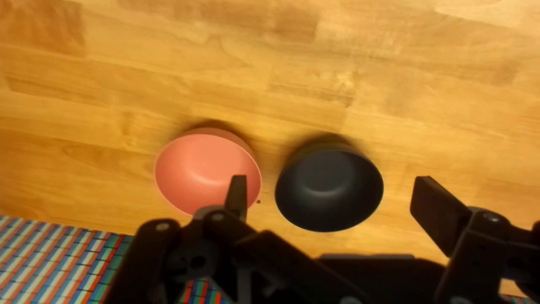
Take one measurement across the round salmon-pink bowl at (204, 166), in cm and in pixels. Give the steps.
True span ≈ 16.7 cm
Opposite edges: (155, 176), (257, 164)
Span in the image = sqrt((257 - 155)^2 + (176 - 164)^2) = 103 px
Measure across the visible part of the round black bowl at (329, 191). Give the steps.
True span ≈ 17.5 cm
Opposite edges: (275, 188), (383, 188)
Span in the image = 383 - 275 = 108 px
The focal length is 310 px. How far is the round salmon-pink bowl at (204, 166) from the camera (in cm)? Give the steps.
Distance from the camera = focal length * true span / span in the image = 310 * 16.7 / 103 = 50.3 cm
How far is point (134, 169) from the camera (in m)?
0.565
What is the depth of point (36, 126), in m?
0.525
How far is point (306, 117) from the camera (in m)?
0.494
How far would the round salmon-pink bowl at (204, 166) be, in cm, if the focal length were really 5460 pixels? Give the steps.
Distance from the camera = focal length * true span / span in the image = 5460 * 16.7 / 103 = 885.3 cm
